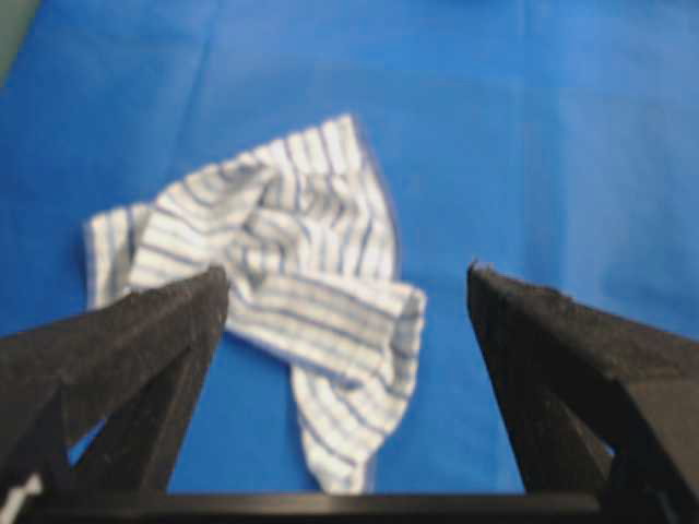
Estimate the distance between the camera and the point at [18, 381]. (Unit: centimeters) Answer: Roughly 9.3cm
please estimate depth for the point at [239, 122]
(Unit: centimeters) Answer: Roughly 58.6cm
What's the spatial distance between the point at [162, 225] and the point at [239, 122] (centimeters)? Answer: Roughly 12.6cm
